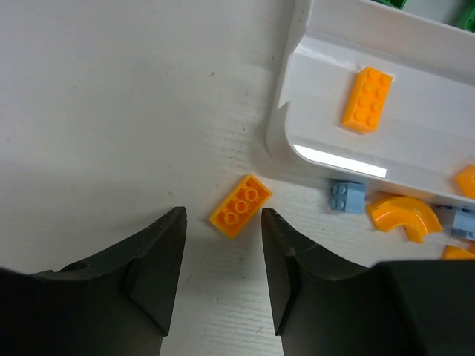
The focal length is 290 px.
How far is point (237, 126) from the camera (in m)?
0.158
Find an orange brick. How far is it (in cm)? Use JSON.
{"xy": [238, 205], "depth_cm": 15.2}
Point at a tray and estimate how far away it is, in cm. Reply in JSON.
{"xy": [296, 90], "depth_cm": 16.1}
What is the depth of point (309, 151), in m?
0.163
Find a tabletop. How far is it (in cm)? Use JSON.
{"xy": [111, 111], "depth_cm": 15.0}
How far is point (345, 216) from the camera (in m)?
0.166
